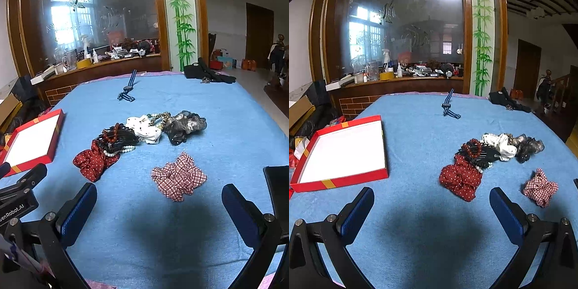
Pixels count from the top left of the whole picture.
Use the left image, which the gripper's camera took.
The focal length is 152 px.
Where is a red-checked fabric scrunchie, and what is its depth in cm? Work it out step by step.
Position in the image: (179, 176)
Opposite edges: (167, 163), (192, 194)
Size in the image = √((192 − 167)² + (194 − 163)²) = 40 px
Physical size ≈ 6.9 cm
Distance = focal length × physical size ÷ size in the image = 152 × 6.9 ÷ 40 = 26.2 cm
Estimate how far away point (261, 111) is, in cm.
42.6
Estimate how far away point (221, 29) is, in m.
2.990
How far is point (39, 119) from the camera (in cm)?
47.1
